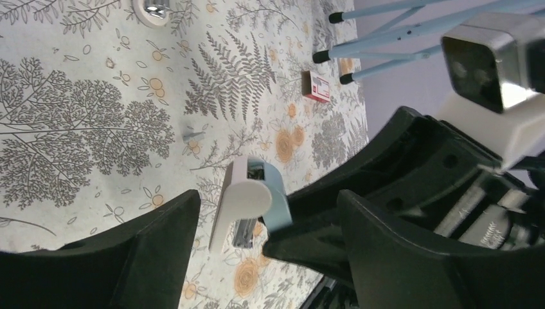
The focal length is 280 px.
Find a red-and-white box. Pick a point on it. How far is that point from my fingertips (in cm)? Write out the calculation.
Where the fingertips would meet: at (269, 192), depth ~ 14.9 cm
Red-and-white box: at (316, 87), depth ~ 43.1 cm
Ahead = object depth - fingertip depth = 43.1 - 14.9 = 28.2 cm
Right of the fingertips ~ 6.9 cm
Down from the fingertips ~ -12.8 cm
Straight-line distance = sqrt(ahead**2 + right**2 + down**2) = sqrt(28.2**2 + 6.9**2 + (-12.8)**2) = 31.7 cm
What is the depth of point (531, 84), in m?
0.127
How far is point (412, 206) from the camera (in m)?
0.136
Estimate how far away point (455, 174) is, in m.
0.128
